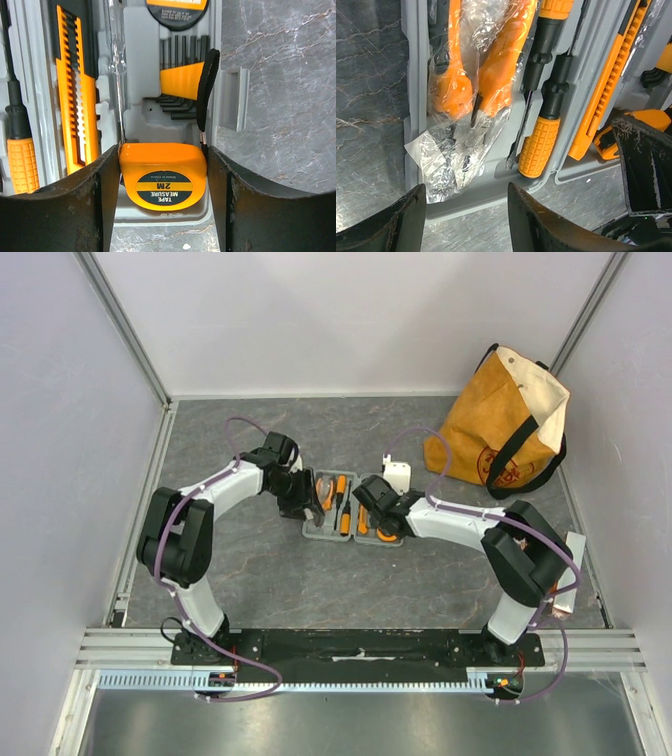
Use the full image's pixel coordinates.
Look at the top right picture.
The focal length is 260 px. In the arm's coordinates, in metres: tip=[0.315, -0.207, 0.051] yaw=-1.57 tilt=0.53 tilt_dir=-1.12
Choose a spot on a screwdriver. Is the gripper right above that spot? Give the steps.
Screwdriver: pixel (545, 123)
Spot straight below the gripper: (453, 174)
Error right in the image ~ 0.069 m
Error up in the image ~ 0.017 m
Image right, in the arm's axes = (cos(yaw), sin(yaw)) = (cos(-1.57), sin(-1.57)) = (0.001, -1.000)
Image up, in the arm's axes = (-sin(yaw), cos(yaw)) = (1.000, 0.001)
Move = error right * image right + error up * image up = 0.069 * (0.001, -1.000) + 0.017 * (1.000, 0.001) = (0.017, -0.069) m
Goal = tip + move = (0.315, -0.207) + (0.017, -0.069) = (0.332, -0.276) m
Length of the move = sqrt(0.017**2 + (-0.069)**2) = 0.071 m
Lined up (within 0.02 m)? 0.071 >= 0.02, so no
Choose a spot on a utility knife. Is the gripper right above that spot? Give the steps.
Utility knife: pixel (605, 96)
Spot straight below the gripper: (453, 174)
Error right in the image ~ 0.127 m
Error up in the image ~ 0.025 m
Image right, in the arm's axes = (cos(yaw), sin(yaw)) = (cos(-1.57), sin(-1.57)) = (0.001, -1.000)
Image up, in the arm's axes = (-sin(yaw), cos(yaw)) = (1.000, 0.001)
Move = error right * image right + error up * image up = 0.127 * (0.001, -1.000) + 0.025 * (1.000, 0.001) = (0.025, -0.127) m
Goal = tip + move = (0.315, -0.207) + (0.025, -0.127) = (0.340, -0.334) m
Length of the move = sqrt(0.025**2 + (-0.127)**2) = 0.129 m
Lined up (within 0.02 m)? 0.129 >= 0.02, so no
